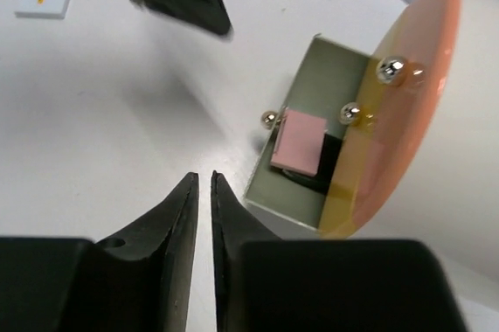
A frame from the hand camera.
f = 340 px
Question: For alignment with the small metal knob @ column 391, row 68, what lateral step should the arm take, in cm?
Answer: Right by 12.7 cm.

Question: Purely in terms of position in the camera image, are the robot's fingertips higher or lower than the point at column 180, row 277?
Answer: Higher.

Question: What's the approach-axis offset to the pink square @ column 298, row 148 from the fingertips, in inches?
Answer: 6.2 in.

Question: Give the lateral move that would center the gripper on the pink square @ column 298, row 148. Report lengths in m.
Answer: Right by 0.094 m.

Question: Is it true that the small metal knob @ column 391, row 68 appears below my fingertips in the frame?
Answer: No.

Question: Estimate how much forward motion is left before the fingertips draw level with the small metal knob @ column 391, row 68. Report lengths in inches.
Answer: 4.4 in.

